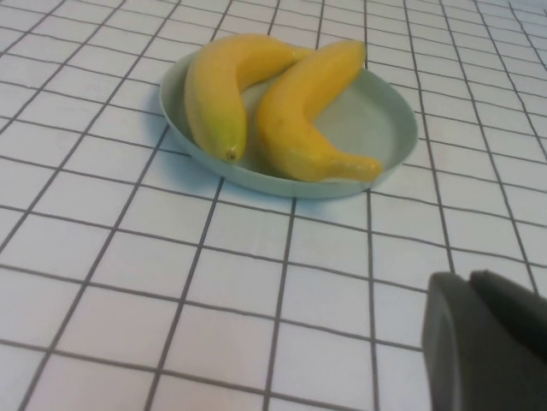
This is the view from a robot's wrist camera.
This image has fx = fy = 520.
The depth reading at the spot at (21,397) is 21.2 cm.
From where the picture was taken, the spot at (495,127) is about 43.8 cm away.
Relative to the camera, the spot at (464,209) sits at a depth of 34.7 cm.
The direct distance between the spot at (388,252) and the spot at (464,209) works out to 7.7 cm.
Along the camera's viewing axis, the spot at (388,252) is 30.5 cm out.
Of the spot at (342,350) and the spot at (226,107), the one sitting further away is the spot at (226,107).
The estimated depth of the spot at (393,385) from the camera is 24.0 cm.
